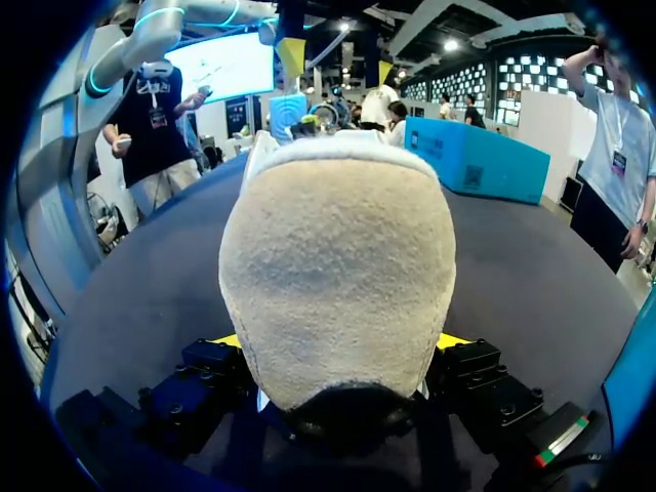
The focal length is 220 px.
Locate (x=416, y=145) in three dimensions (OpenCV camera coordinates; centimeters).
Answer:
(21.1, -30.4, 53.3)

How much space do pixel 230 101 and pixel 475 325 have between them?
17.326 feet

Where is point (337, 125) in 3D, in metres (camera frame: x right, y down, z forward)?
(-0.073, -1.997, 2.993)

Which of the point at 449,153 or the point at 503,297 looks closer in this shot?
the point at 503,297

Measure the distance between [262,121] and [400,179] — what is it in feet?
15.28

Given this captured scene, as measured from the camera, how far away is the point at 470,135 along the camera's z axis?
302 millimetres

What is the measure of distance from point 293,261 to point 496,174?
0.47 m

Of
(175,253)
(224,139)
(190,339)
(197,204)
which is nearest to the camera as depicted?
(190,339)

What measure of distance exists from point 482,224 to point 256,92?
6.450ft

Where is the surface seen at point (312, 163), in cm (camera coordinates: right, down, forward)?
(-0.8, -2.3, 5.2)

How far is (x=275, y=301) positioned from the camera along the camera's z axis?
0.180ft

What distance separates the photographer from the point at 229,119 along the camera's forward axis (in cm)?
362.9

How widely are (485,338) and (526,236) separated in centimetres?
23.9

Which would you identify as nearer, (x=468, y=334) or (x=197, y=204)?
(x=468, y=334)

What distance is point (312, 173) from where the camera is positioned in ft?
0.17

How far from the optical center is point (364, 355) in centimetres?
5.5

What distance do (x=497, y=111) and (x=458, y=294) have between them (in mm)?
6559

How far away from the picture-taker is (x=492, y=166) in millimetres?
334

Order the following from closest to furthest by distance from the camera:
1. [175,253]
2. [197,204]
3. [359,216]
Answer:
[359,216] < [175,253] < [197,204]

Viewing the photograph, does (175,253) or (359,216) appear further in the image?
(175,253)

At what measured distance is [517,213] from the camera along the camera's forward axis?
317mm

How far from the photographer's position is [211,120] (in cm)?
314.8

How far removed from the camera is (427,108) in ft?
15.47
